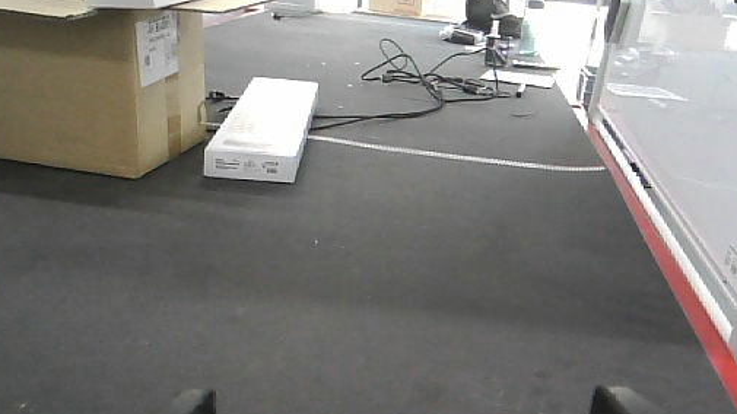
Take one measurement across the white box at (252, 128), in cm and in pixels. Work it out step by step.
Real span ≈ 14.4 cm
Edges: (222, 125), (307, 134)
Apparent span = √((307 - 222)² + (134 - 125)²) = 85 px
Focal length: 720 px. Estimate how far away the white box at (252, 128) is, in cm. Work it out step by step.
Depth = focal length · real span / apparent span = 720 · 14.4 / 85 = 122.0 cm
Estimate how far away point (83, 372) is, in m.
0.622
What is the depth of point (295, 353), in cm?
68.1
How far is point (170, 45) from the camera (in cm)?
108.4
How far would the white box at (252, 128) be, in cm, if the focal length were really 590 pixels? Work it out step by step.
Depth = focal length · real span / apparent span = 590 · 14.4 / 85 = 100.0 cm
